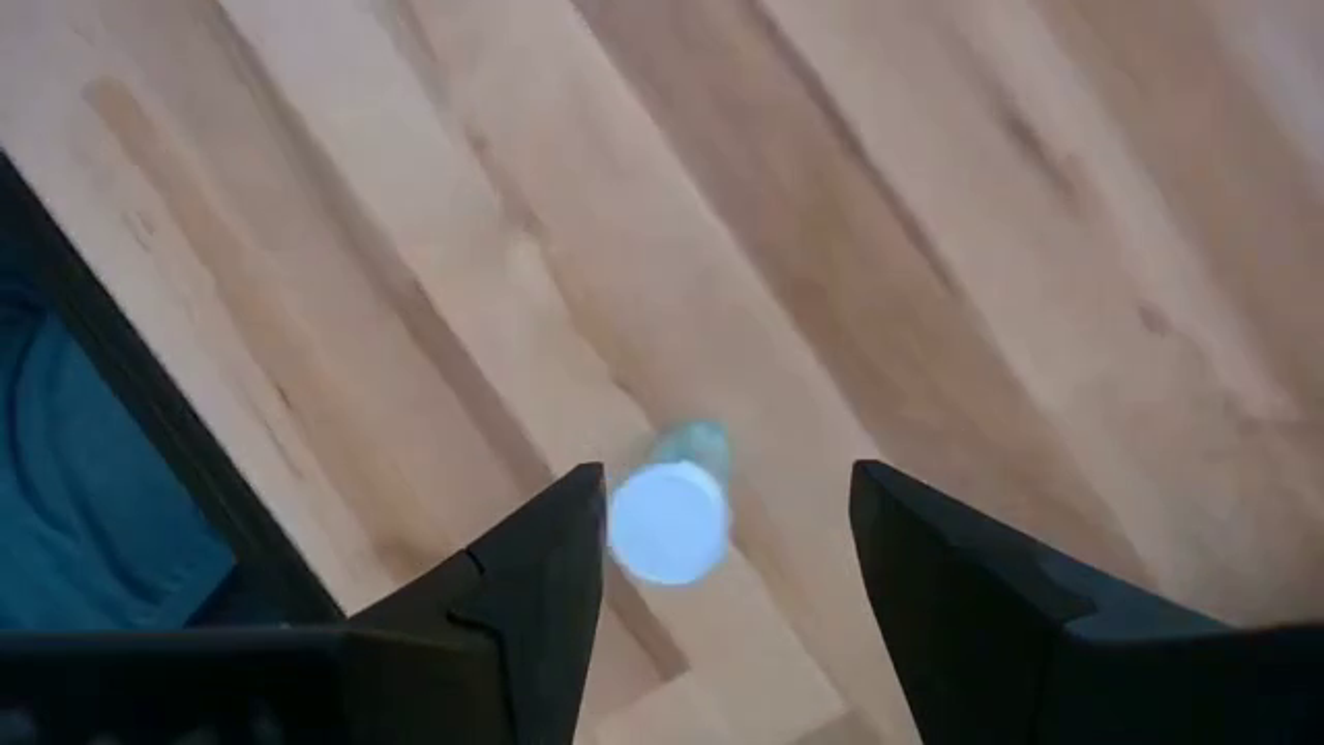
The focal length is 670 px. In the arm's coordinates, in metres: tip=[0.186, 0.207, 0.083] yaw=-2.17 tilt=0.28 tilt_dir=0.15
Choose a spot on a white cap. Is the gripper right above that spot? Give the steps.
White cap: at (669, 516)
Spot straight below the gripper: (771, 387)
Offset right in the image: about -0.018 m
Offset up in the image: about -0.016 m
Image right, in the arm's axes = (cos(yaw), sin(yaw)) = (cos(-2.17), sin(-2.17)) = (-0.564, -0.826)
Image up, in the arm's axes = (-sin(yaw), cos(yaw)) = (0.826, -0.564)
Move = offset right * image right + offset up * image up = -0.018 * (-0.564, -0.826) + (-0.016) * (0.826, -0.564) = (-0.003, 0.024) m
Goal = tip + move = (0.186, 0.207) + (-0.003, 0.024) = (0.183, 0.231) m
Distance to move = sqrt((-0.003)^2 + 0.024^2) = 0.024 m
Lined up (within 0.02 m)? 0.024 >= 0.02, so no
